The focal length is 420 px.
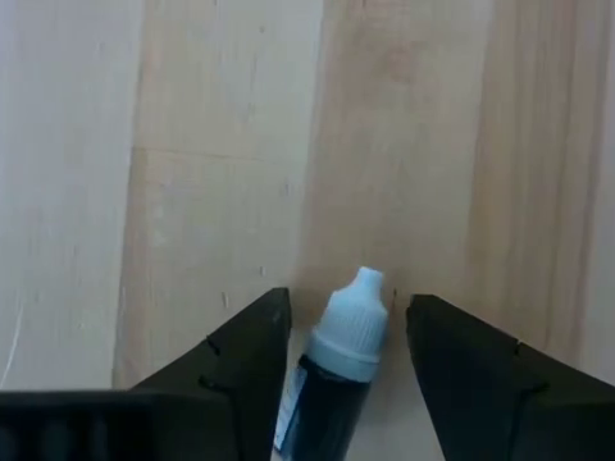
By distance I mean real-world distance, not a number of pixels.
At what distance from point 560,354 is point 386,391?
0.052m

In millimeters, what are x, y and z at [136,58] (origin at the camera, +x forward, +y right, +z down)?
(109, -45, -45)

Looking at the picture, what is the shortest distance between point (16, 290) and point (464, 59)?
13.6 cm

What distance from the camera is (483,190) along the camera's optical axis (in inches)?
4.49

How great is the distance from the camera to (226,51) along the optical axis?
110 millimetres

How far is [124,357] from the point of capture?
113 millimetres

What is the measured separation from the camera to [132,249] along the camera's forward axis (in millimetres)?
112

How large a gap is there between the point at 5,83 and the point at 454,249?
127 millimetres

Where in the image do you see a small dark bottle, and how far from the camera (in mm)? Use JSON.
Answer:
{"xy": [333, 377], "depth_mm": 98}

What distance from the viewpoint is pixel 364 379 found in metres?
0.100

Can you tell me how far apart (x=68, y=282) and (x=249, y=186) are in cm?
5.5

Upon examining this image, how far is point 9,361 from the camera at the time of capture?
0.366 feet

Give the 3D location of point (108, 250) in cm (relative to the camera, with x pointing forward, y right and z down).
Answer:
(11.1, -5.3, 0.5)

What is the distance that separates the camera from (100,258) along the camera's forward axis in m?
0.111

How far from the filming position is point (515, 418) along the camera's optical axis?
0.196 feet
